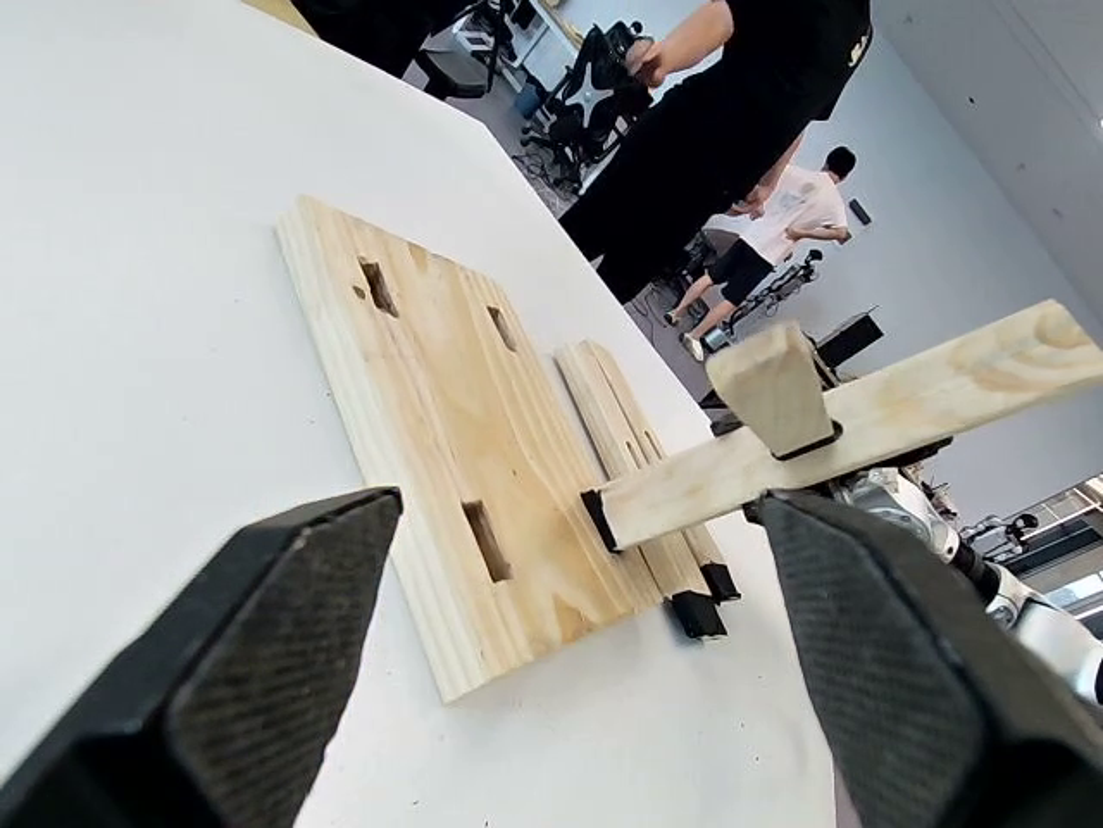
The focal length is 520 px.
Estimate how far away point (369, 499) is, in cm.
8.6
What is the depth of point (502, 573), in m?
0.216
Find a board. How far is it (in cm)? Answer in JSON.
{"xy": [454, 414], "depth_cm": 24.4}
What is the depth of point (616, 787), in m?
0.229
